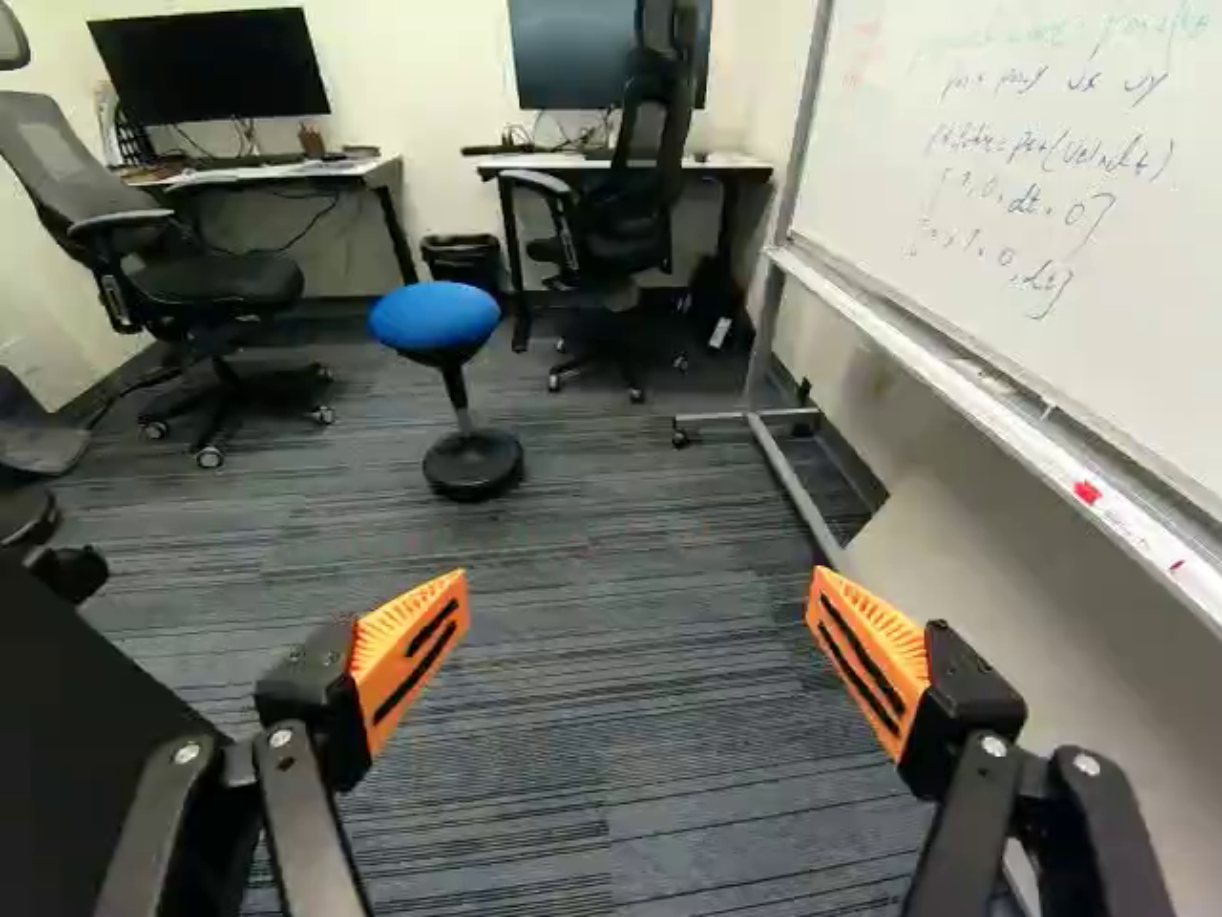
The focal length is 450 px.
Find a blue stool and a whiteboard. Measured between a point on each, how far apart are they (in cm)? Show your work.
Blue stool: at (440, 323), depth ≈ 109.6 cm
Whiteboard: at (1016, 153), depth ≈ 60.2 cm
Difference across the image ≈ 98.8 cm
Depth difference = 109.6 − 60.2 = 49.4 cm
Straight-line distance = √(difference across the image² + depth difference²) = √(98.8² + 49.4²) = 110.5 cm
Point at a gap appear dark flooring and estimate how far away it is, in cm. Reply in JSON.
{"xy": [638, 744], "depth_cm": 92.6}
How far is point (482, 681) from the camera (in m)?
1.02
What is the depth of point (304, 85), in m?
1.81
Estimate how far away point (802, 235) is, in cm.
118.7
